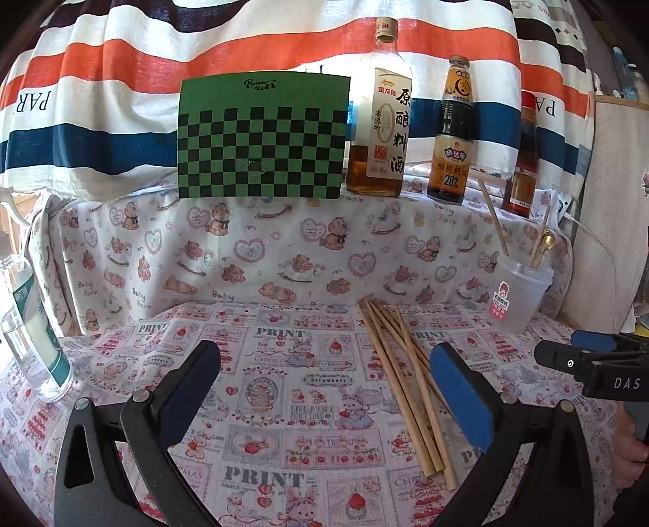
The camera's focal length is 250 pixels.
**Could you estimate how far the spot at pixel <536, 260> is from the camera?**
281 millimetres

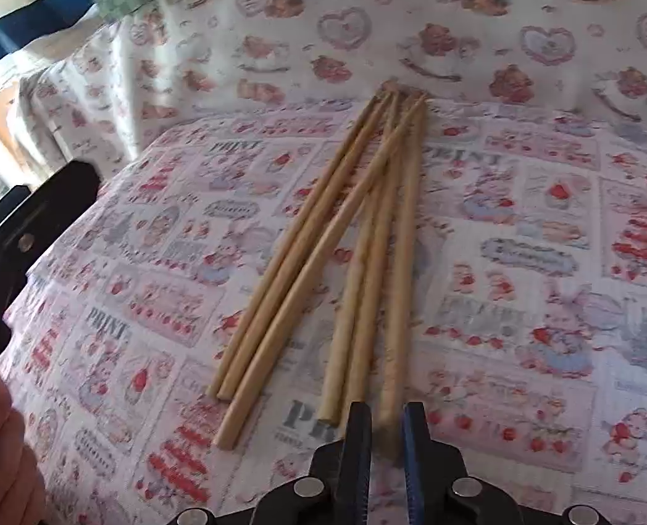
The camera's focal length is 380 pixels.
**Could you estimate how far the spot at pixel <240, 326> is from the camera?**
167 millimetres

